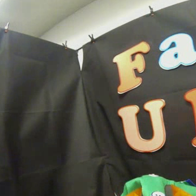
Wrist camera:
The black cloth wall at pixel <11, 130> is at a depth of 90 cm.
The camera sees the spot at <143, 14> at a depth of 116 cm.
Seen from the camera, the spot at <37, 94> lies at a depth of 111 cm.
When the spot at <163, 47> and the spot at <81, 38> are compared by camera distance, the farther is the spot at <81, 38>.
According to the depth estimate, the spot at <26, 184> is 81 cm from the camera.
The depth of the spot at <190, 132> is 75 cm.
